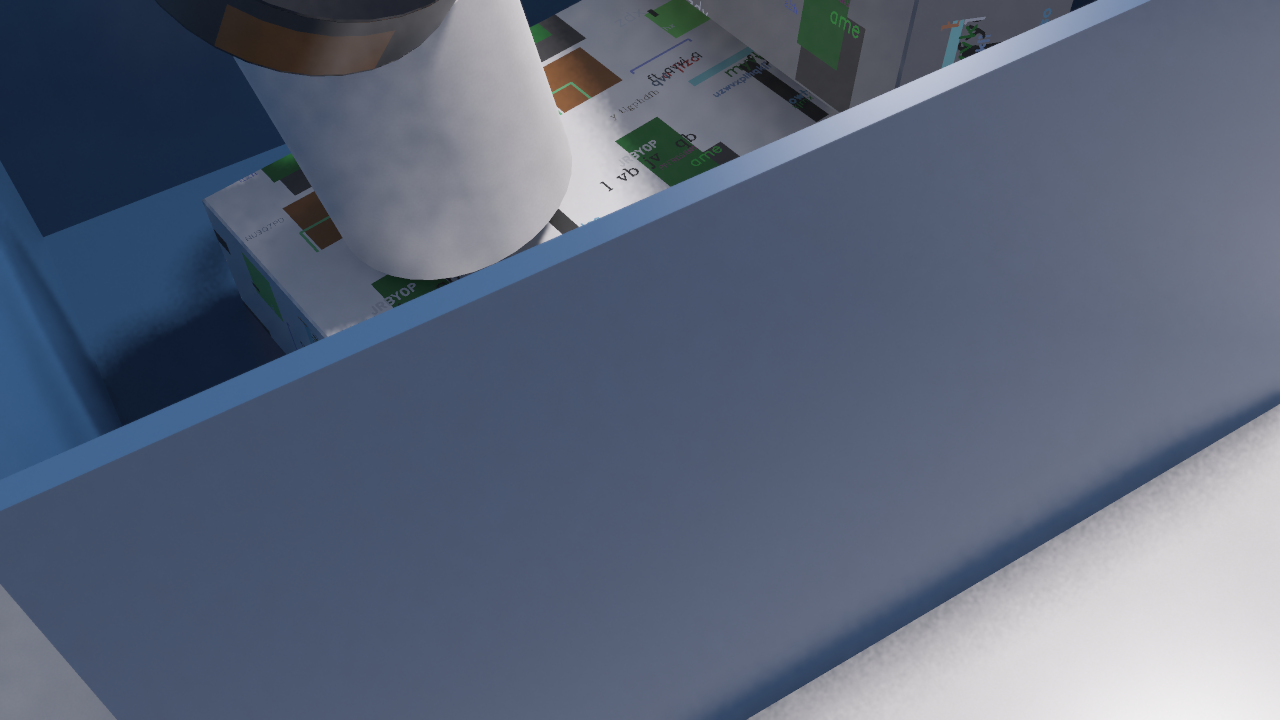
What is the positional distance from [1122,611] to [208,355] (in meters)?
0.313

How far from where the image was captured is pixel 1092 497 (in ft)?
1.308

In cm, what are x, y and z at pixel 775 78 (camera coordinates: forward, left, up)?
(45.5, -4.8, 9.9)

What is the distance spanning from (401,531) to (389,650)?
0.036 metres

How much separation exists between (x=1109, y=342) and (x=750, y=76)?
18.5 cm

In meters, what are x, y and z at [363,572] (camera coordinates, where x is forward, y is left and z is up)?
(0.215, 0.046, -0.035)

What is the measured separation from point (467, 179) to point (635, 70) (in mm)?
117

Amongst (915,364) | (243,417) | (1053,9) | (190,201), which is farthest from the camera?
(190,201)

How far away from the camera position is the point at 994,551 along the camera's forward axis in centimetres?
38.5

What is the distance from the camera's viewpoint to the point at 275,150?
51.9 centimetres

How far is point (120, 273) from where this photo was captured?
1.574ft

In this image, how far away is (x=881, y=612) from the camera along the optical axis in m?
0.369

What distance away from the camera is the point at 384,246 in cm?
38.6

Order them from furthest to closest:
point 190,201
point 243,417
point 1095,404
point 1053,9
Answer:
point 190,201
point 1053,9
point 1095,404
point 243,417

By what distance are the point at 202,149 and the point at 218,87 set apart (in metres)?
0.028

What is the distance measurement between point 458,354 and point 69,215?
0.361 meters

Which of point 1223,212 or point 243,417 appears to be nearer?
point 243,417

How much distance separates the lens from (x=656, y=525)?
259 mm

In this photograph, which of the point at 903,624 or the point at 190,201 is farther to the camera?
the point at 190,201

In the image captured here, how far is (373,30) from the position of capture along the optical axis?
0.290 meters

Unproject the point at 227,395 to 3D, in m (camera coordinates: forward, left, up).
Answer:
(0.173, 0.055, -0.005)

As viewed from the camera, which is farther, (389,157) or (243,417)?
(389,157)

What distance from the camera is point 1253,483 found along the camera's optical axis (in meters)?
0.417
